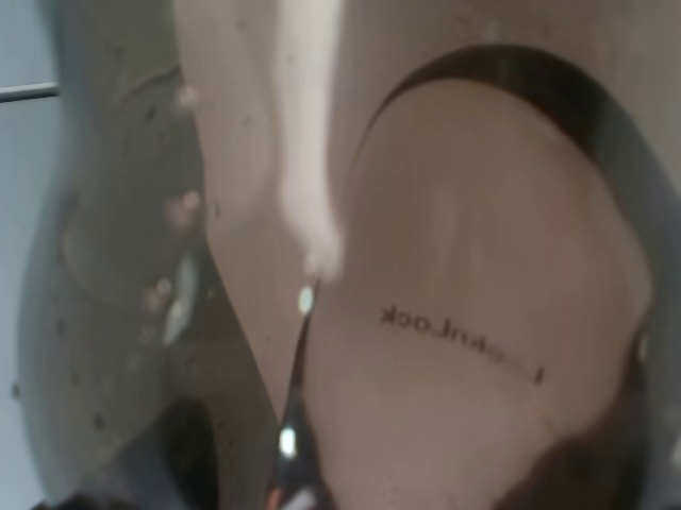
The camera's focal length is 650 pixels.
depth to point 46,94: 43.3 cm.
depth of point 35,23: 43.7 cm.
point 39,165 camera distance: 42.7 cm.
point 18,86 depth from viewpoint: 42.9 cm.
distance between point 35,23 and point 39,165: 9.7 cm.
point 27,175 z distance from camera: 42.4 cm.
